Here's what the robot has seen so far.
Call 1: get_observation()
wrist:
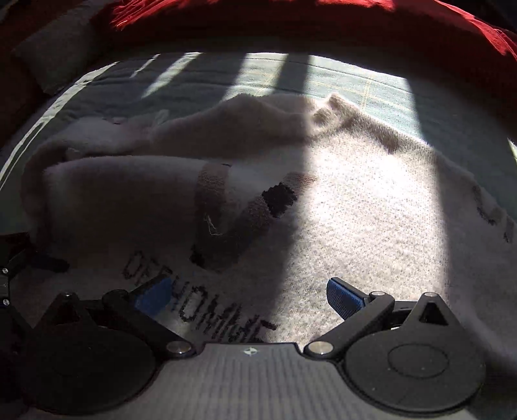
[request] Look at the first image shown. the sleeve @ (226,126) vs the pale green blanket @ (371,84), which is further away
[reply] the pale green blanket
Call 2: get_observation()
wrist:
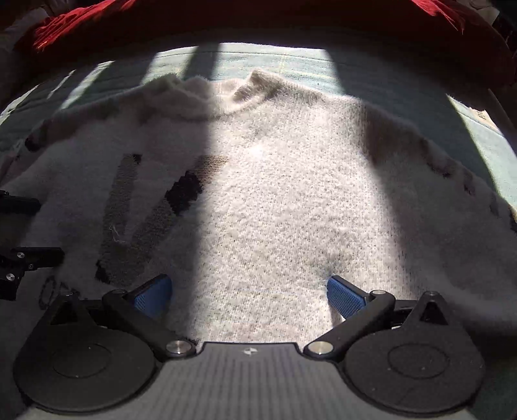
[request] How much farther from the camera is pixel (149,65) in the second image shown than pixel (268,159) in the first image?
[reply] 99 millimeters
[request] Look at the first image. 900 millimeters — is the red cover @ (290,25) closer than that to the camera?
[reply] yes
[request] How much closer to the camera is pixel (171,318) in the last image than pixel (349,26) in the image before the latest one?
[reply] 230 millimeters
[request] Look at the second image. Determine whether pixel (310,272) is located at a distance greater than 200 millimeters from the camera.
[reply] no
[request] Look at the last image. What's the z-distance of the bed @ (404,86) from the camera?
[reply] 273 millimeters
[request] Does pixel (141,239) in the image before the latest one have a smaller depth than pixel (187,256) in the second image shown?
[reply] no
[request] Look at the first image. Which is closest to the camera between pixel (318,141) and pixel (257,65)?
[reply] pixel (318,141)
